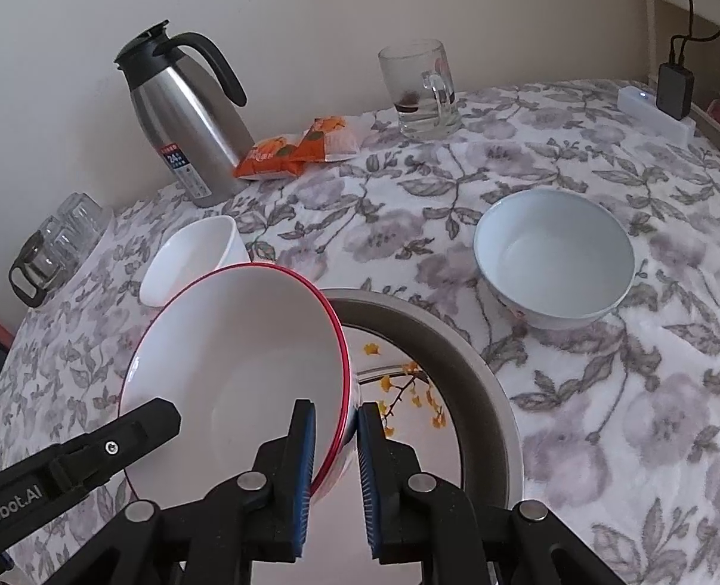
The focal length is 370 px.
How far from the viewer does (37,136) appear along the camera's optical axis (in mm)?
501

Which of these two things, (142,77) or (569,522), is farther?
(142,77)

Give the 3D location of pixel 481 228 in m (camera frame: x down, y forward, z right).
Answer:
(-0.044, 0.241, 0.084)

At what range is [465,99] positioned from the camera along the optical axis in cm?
46.7

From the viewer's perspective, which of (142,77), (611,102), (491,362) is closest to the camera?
(491,362)

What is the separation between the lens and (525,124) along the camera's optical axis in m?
0.39

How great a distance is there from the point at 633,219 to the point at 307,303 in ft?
1.00

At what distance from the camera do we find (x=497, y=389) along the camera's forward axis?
163mm

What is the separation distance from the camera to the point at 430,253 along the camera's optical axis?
0.31 m

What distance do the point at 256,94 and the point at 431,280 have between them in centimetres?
44.6

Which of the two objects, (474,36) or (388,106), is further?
(388,106)

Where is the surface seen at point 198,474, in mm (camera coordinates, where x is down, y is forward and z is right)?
(84, 143, -74)

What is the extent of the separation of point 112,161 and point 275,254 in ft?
1.68

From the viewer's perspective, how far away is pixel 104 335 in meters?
0.39

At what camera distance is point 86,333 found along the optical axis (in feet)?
1.36

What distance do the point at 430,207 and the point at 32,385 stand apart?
2.080 ft

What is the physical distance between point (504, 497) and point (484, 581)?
104mm

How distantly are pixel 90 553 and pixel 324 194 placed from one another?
397 millimetres

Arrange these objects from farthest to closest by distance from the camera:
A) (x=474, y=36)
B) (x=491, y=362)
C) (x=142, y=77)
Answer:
(x=474, y=36) → (x=142, y=77) → (x=491, y=362)

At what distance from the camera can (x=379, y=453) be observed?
0.09m

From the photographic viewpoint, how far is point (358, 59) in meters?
0.48

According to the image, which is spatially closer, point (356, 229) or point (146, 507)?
point (146, 507)

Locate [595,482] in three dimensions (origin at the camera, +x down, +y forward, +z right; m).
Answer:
(0.109, 0.164, 0.144)
